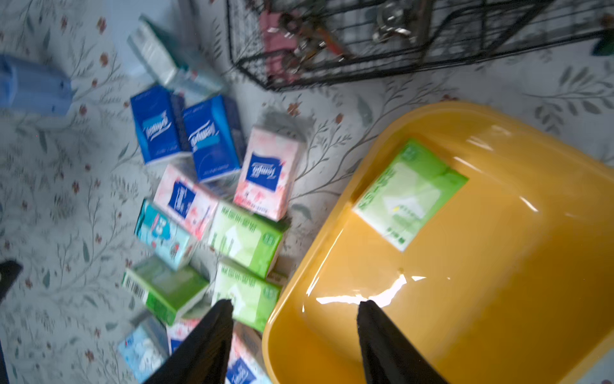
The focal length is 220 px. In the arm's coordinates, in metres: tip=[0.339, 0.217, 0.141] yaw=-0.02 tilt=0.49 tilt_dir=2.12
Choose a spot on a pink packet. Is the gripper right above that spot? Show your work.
Pink packet: at (182, 199)
Going straight down, the gripper lands at: (334, 235)
Gap right in the image ≈ -0.162 m
Gap up in the image ≈ 0.031 m
Image right, in the arm's axes = (cos(yaw), sin(yaw)) = (cos(-0.02), sin(-0.02)) = (1.000, -0.020)
Image up, in the arm's axes = (-sin(yaw), cos(yaw)) = (0.020, 1.000)
Move = gap right · image right + gap up · image up = -0.162 · (1.000, -0.020) + 0.031 · (0.020, 1.000) = (-0.161, 0.034) m
New position = tip + move = (0.339, 0.217) + (-0.161, 0.034) = (0.178, 0.251) m
Distance to move = √((-0.161)² + 0.034²) = 0.165 m
Lined up (within 0.02 m)? 0.165 ≥ 0.02, so no
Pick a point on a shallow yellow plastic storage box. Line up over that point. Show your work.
Shallow yellow plastic storage box: at (495, 292)
Going straight down, the gripper lands at: (334, 235)
Gap right in the image ≈ 0.137 m
Gap up in the image ≈ -0.036 m
Image right, in the arm's axes = (cos(yaw), sin(yaw)) = (cos(-0.02), sin(-0.02)) = (1.000, -0.020)
Image up, in the arm's axes = (-sin(yaw), cos(yaw)) = (0.020, 1.000)
Move = gap right · image right + gap up · image up = 0.137 · (1.000, -0.020) + (-0.036) · (0.020, 1.000) = (0.136, -0.039) m
New position = tip + move = (0.339, 0.217) + (0.136, -0.039) = (0.475, 0.178) m
Distance to move = √(0.136² + (-0.039)²) = 0.141 m
Lined up before moving (within 0.02 m)? 0.141 ≥ 0.02, so no
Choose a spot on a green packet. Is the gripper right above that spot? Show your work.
Green packet: at (419, 183)
Going straight down, the gripper lands at: (334, 235)
Gap right in the image ≈ 0.066 m
Gap up in the image ≈ 0.050 m
Image right, in the arm's axes = (cos(yaw), sin(yaw)) = (cos(-0.02), sin(-0.02)) = (1.000, -0.020)
Image up, in the arm's axes = (-sin(yaw), cos(yaw)) = (0.020, 1.000)
Move = gap right · image right + gap up · image up = 0.066 · (1.000, -0.020) + 0.050 · (0.020, 1.000) = (0.067, 0.049) m
New position = tip + move = (0.339, 0.217) + (0.067, 0.049) = (0.406, 0.266) m
Distance to move = √(0.067² + 0.049²) = 0.083 m
Lined up (within 0.02 m)? 0.083 ≥ 0.02, so no
